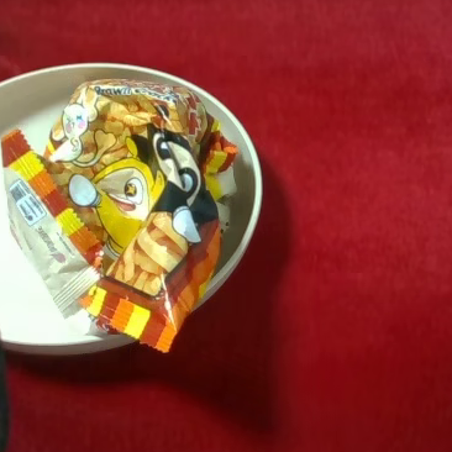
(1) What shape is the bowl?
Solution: Round
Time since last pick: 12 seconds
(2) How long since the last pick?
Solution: 12 seconds
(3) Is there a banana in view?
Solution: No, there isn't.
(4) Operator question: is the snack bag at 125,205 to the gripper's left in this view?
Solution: yep
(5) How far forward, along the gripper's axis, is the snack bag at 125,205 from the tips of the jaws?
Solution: about 281 mm
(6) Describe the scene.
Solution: A white bowl holding colorful snack packaging sits on a red surface. The packaging has cartoon characters and pictures of crunchy snacks, with red, orange and yellow stripes along its edges. The right side of the red surface is empty.
